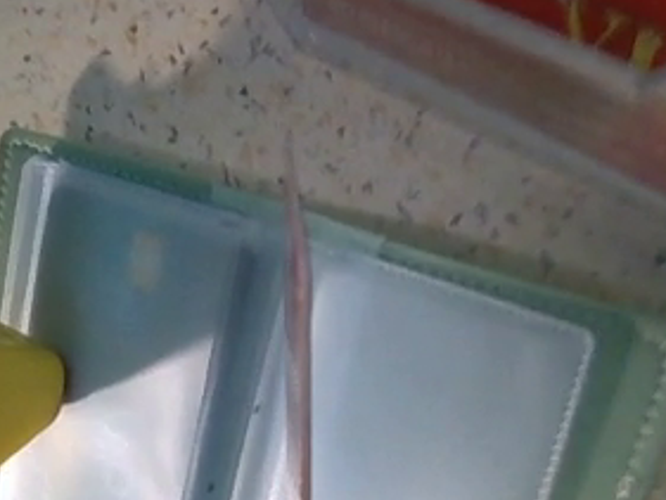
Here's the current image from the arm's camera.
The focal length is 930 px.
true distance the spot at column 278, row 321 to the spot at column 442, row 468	0.043 meters
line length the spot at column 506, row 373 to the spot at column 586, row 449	0.019 meters
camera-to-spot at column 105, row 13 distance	0.213 meters
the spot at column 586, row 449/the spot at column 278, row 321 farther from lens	the spot at column 278, row 321
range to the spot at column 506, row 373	0.162 meters
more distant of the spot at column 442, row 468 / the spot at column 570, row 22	the spot at column 442, row 468
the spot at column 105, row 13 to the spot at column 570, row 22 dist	0.115 meters
